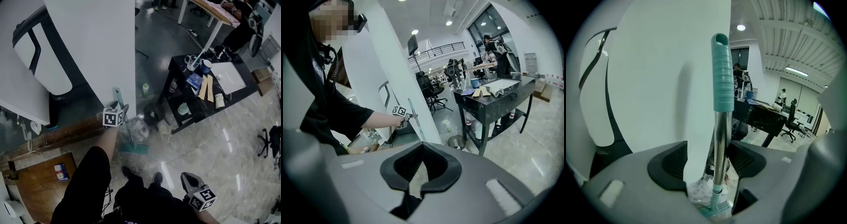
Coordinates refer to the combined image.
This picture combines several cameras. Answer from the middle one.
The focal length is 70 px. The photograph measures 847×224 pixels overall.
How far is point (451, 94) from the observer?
7.644 feet

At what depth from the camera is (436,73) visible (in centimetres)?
545.7

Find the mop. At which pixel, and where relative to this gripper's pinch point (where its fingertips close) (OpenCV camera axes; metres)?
(418, 125), offset (-0.042, 0.105, 0.555)

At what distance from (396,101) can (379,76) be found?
3.779 feet

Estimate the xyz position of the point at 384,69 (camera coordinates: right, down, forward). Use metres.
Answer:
(-0.338, -0.344, 0.476)

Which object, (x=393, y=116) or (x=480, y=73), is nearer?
(x=393, y=116)

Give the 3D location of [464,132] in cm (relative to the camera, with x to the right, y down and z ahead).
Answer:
(60.1, 35.0, 86.9)

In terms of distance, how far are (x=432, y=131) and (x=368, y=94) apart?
1.288 meters

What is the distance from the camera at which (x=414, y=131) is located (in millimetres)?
1196

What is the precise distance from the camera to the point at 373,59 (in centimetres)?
131.3

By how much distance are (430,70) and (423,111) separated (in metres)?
6.030

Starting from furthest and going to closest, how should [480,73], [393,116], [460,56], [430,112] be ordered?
[460,56] > [480,73] > [430,112] > [393,116]

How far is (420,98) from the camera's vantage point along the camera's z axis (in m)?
0.569

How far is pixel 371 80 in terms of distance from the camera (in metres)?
1.175

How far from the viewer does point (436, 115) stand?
1497 millimetres

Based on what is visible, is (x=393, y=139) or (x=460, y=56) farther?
(x=460, y=56)

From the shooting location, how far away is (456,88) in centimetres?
267.0

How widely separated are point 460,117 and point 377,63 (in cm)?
251.6
